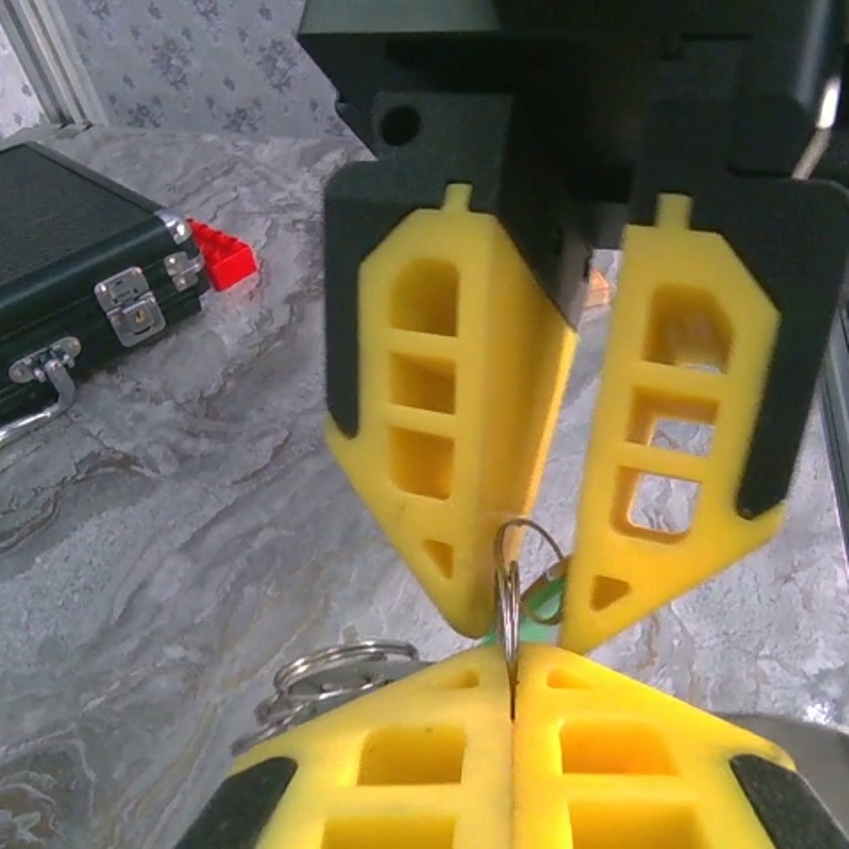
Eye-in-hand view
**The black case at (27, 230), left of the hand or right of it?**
left

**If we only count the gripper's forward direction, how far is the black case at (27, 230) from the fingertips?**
0.32 m

